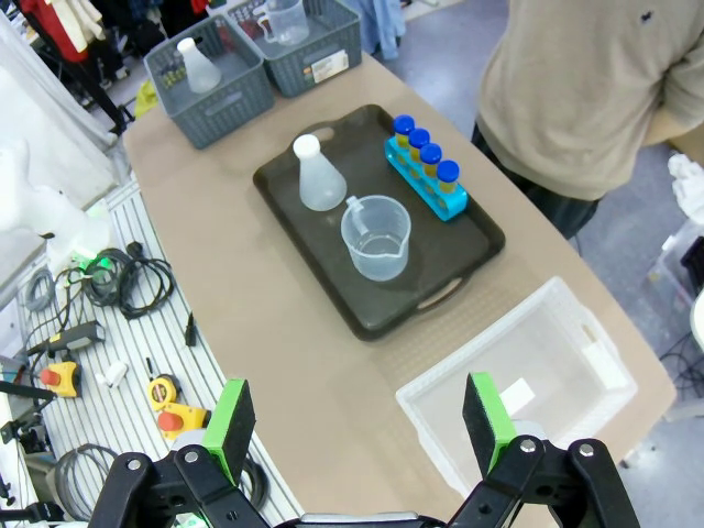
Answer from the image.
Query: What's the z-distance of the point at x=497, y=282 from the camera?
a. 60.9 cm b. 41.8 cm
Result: a
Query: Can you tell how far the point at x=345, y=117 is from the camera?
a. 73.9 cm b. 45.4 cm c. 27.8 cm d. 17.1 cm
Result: a
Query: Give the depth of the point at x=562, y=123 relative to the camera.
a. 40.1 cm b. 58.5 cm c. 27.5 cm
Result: b
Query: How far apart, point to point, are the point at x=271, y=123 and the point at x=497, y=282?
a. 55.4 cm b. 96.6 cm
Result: a
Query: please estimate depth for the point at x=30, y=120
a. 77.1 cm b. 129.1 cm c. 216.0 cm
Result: b
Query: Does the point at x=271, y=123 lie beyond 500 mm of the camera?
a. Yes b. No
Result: a
